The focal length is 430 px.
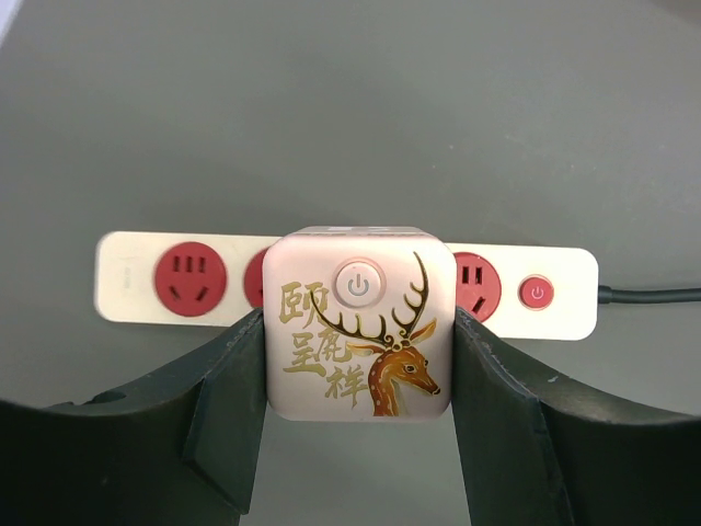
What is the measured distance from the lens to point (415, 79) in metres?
0.236

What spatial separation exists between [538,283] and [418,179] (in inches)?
3.26

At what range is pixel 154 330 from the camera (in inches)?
9.28

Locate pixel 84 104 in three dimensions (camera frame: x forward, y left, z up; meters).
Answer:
(0.237, 0.152, 0.089)

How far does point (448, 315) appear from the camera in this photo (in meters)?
0.121

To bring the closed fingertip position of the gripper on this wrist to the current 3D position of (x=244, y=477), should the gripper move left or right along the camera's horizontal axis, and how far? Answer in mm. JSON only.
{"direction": "left", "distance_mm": 30}

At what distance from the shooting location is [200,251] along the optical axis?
0.213 meters

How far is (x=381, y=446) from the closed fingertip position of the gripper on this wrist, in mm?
118

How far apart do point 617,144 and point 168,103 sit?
9.88 inches

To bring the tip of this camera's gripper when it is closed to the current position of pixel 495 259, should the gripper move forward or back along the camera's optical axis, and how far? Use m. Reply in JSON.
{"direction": "forward", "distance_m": 0.058}

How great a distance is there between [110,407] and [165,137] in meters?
0.205

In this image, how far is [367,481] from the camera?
23.4 centimetres

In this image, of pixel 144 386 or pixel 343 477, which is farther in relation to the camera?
pixel 343 477

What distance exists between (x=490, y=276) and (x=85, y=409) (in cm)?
17.8

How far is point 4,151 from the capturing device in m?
0.237

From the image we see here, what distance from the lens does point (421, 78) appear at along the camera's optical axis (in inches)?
9.31

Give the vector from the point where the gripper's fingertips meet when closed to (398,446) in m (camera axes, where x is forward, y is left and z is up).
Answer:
(0.085, -0.022, -0.081)

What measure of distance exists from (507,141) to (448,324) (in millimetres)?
153

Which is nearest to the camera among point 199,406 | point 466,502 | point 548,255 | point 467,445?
point 199,406

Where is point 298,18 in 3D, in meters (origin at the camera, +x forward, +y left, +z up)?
(0.237, 0.032, 0.137)

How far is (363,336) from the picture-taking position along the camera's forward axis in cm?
12.1

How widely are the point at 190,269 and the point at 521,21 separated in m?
0.224

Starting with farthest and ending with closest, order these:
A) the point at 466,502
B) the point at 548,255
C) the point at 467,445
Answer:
the point at 466,502, the point at 548,255, the point at 467,445

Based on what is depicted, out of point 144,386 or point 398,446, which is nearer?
point 144,386

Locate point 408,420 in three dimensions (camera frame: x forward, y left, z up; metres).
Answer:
(0.123, -0.015, -0.045)

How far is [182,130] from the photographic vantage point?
0.237m

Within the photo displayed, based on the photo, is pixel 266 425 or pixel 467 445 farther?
pixel 266 425
